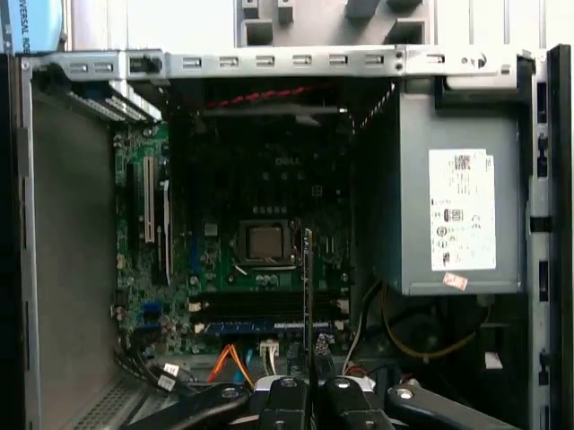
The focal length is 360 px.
<question>What camera-frame translation would place the motherboard at (x=216, y=206) exactly where the CPU socket at (x=264, y=244) is (left/right, up/down, forward/back)?</question>
<answer>Right by 5.0 cm, down by 3.9 cm, back by 0.4 cm</answer>
<question>I'm curious, is the CPU socket at (x=264, y=244) narrower than 2 cm? Yes or no?</question>
<answer>No</answer>
